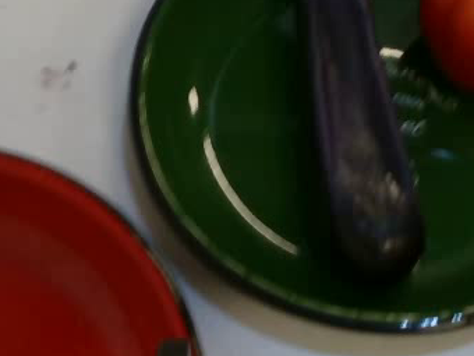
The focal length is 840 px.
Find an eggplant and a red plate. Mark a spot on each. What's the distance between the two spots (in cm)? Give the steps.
Eggplant: at (368, 180), depth ≈ 33.7 cm
Red plate: at (18, 316), depth ≈ 36.2 cm
Difference in the image plane ≈ 15.6 cm
Depth difference = 36.2 - 33.7 = 2.5 cm
Distance = √(difference in the image plane² + depth difference²) = √(15.6² + 2.5²) = 15.8 cm
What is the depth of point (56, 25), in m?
0.433
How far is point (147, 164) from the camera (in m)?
0.362
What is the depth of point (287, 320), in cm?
36.3
